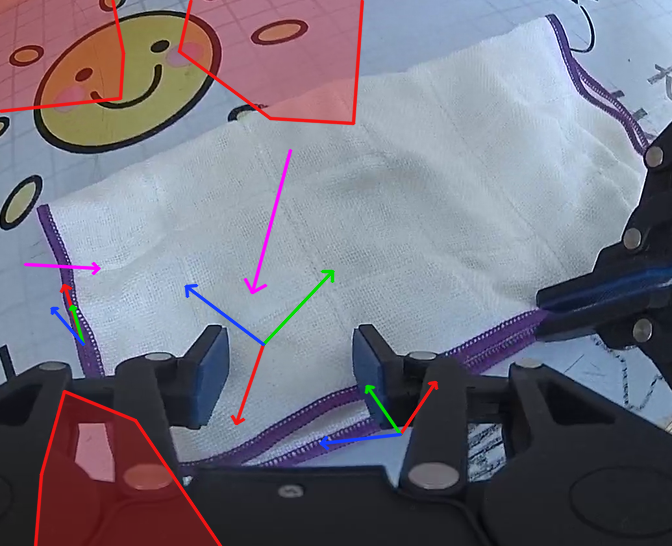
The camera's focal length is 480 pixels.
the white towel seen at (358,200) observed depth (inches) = 7.6
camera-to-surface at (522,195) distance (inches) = 7.6
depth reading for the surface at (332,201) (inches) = 7.6
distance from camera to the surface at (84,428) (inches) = 6.4
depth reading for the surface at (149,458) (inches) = 2.5
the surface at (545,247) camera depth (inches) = 7.2
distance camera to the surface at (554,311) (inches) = 6.4
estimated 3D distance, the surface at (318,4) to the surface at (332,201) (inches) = 5.9
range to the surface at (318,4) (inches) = 10.3
